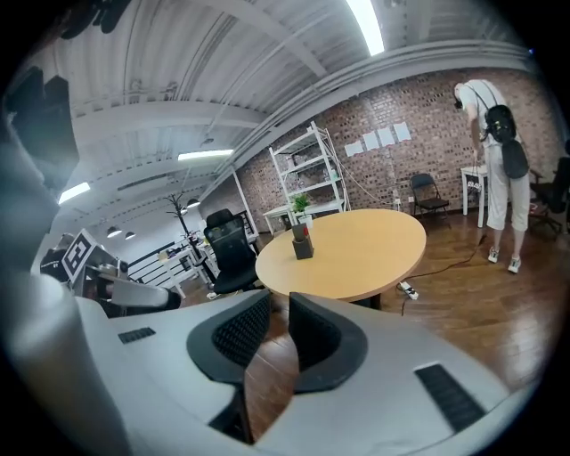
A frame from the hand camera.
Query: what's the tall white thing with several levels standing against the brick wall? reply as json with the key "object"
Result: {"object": "shelving unit"}
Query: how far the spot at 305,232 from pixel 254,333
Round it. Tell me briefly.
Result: About 0.6 m.
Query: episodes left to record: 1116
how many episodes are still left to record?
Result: there are 1116 episodes left to record.
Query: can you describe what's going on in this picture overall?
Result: it's a fisheye view of a room with a round wooden table in the middle, with a small dark container on it. a person in light clothes with a black bag on their back stands on the right by a small white table, near a brick wall with papers stuck on it. there are also black chairs, a white shelf and long ceiling lights, and the gripper's black fingers show at the bottom.
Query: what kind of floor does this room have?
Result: it's a shiny brown wood floor.
